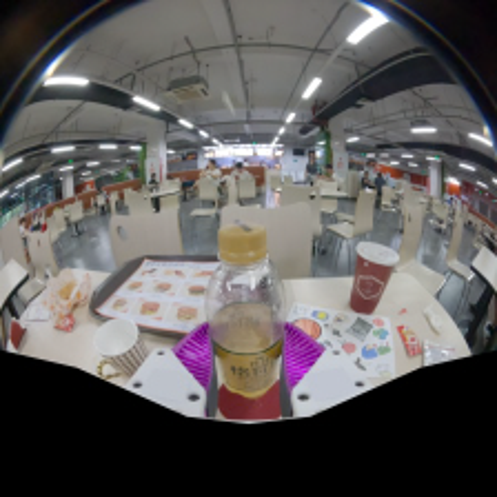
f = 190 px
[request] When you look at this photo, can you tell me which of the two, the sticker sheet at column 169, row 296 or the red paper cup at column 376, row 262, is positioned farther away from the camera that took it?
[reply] the sticker sheet
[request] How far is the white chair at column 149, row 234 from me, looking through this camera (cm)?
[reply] around 69.2 cm
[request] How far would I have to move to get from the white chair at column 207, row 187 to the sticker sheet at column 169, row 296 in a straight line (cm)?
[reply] around 349.1 cm
